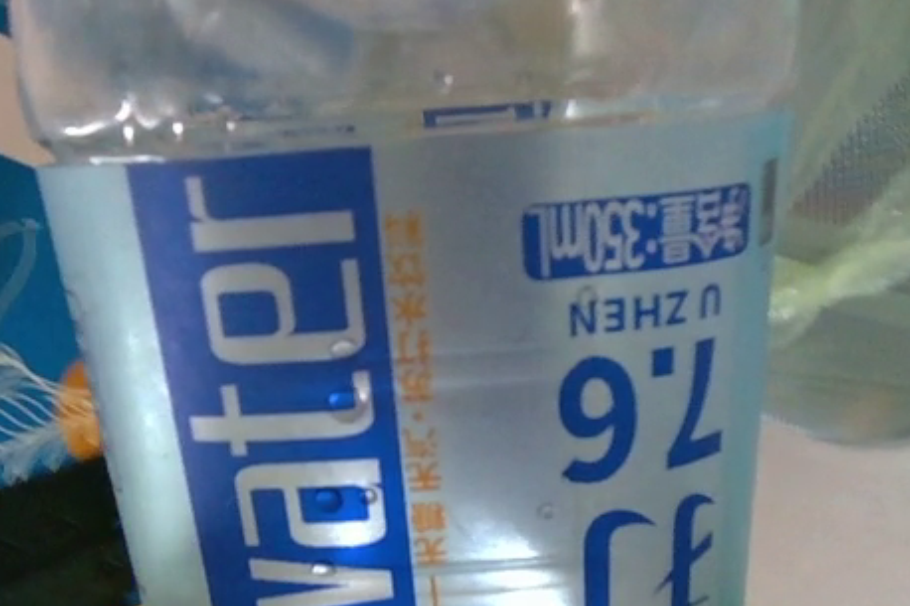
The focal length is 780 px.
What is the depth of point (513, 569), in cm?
6.1
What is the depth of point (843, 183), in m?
0.252
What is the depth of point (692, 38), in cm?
6.0
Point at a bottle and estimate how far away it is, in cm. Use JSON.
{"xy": [412, 187], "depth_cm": 5.5}
